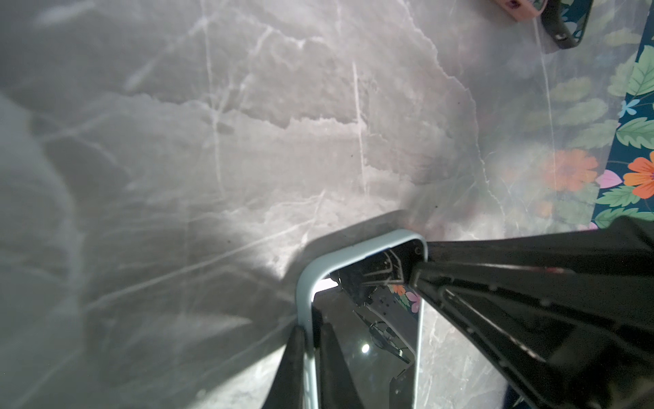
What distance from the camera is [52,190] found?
5.4 cm

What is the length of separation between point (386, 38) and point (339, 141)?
1.87 inches

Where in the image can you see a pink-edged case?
(520, 9)

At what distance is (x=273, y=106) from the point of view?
0.078 metres

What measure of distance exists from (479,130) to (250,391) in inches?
7.66

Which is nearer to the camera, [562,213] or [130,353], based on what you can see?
[130,353]

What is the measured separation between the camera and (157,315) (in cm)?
7.1

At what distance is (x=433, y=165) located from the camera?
0.439ft

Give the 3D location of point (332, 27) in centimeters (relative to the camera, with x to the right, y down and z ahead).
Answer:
(0.7, -6.2, 8.4)

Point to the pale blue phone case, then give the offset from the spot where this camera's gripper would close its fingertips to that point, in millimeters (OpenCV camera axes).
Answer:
[356, 252], offset (20, -32, 10)

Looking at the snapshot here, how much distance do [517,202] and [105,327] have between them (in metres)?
0.300

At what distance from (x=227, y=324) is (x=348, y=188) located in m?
0.070

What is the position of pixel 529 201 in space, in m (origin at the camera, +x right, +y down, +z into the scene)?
(0.224, -0.006, 0.236)

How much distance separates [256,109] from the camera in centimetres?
7.5

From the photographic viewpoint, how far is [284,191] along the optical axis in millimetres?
86

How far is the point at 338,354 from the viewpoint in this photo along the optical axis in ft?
0.243

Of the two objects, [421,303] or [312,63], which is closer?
[312,63]

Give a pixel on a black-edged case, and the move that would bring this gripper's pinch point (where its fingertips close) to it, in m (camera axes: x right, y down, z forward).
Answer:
(566, 42), offset (0.218, -0.183, 0.102)

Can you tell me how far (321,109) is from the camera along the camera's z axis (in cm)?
8.8

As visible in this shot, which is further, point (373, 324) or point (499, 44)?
point (499, 44)
